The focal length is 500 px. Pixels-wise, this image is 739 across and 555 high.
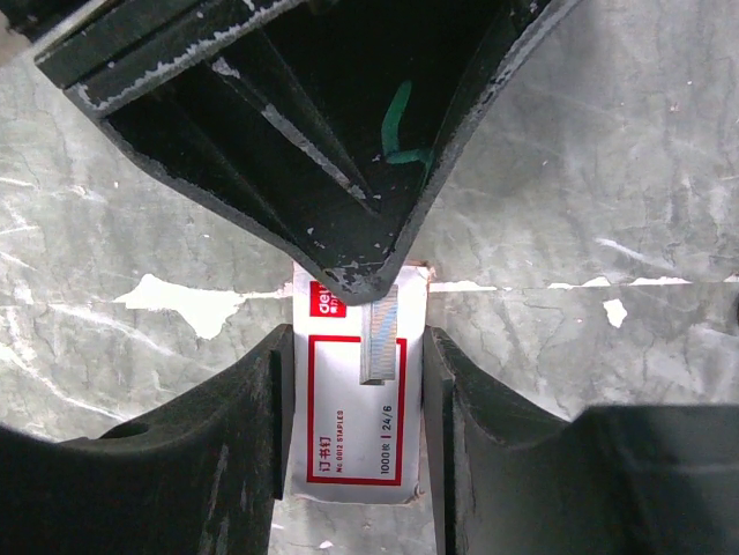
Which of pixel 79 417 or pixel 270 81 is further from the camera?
pixel 79 417

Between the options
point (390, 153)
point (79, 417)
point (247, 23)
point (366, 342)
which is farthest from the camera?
point (79, 417)

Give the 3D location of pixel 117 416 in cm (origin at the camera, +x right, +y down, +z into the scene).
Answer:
(-8.1, 4.5, 16.2)

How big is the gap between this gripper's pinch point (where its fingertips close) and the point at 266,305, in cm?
3.1

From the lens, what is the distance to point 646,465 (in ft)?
0.10

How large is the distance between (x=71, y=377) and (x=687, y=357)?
7.59 inches

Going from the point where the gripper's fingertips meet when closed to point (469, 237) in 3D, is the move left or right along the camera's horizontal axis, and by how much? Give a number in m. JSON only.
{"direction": "right", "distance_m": 0.032}

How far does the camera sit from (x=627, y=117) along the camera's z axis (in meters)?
0.14

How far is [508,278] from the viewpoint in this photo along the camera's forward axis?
0.15 meters

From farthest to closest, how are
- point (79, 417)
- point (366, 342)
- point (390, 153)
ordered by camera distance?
1. point (79, 417)
2. point (366, 342)
3. point (390, 153)

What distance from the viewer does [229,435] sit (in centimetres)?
7.6

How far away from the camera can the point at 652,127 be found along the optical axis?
0.14 metres

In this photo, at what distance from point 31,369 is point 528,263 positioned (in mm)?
159

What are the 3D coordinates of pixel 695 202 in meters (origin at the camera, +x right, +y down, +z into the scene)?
(0.096, -0.022, 0.144)

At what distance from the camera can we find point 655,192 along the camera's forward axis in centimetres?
14.4

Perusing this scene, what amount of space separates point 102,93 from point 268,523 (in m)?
0.08

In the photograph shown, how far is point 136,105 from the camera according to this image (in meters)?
0.08

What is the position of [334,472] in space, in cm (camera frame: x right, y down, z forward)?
(-1.0, 5.5, 14.2)

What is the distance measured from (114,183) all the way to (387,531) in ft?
0.45

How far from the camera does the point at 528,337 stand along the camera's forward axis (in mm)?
152

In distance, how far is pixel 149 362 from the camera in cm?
15.8

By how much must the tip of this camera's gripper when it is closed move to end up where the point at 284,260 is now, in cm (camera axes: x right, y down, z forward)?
(-2.4, -2.3, 0.2)

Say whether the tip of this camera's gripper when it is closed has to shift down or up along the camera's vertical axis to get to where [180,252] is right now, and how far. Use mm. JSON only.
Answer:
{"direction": "up", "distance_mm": 25}

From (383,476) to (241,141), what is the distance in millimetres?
99

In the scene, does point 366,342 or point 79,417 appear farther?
point 79,417

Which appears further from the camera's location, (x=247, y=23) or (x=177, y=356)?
(x=177, y=356)

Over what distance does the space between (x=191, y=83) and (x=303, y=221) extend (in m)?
0.04
